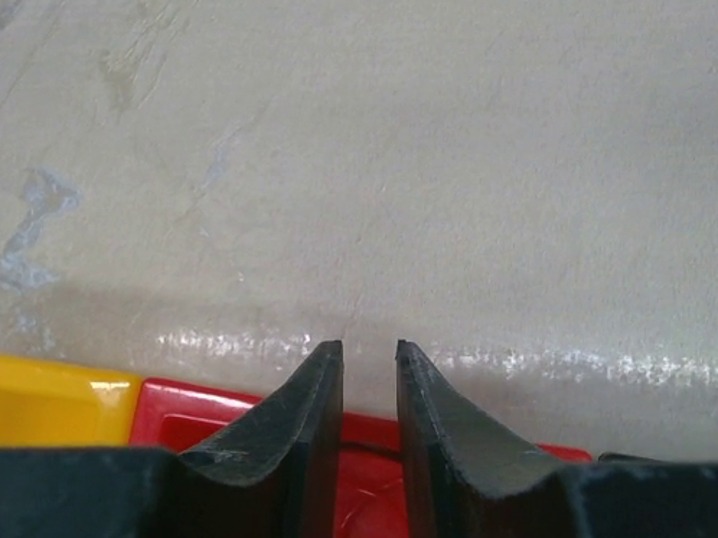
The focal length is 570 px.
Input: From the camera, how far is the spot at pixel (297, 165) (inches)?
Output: 9.8 inches
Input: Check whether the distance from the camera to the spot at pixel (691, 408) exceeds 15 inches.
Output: No
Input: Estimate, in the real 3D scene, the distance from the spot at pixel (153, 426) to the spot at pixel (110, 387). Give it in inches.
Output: 0.7 inches
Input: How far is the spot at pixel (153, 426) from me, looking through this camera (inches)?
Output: 6.0 inches
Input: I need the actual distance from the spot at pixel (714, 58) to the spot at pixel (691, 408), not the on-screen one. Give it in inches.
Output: 5.6 inches
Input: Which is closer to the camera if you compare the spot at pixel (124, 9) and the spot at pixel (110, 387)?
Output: The spot at pixel (110, 387)
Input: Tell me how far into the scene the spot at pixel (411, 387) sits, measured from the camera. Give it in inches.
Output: 4.3 inches
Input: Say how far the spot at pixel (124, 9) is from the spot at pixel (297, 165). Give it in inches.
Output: 4.9 inches
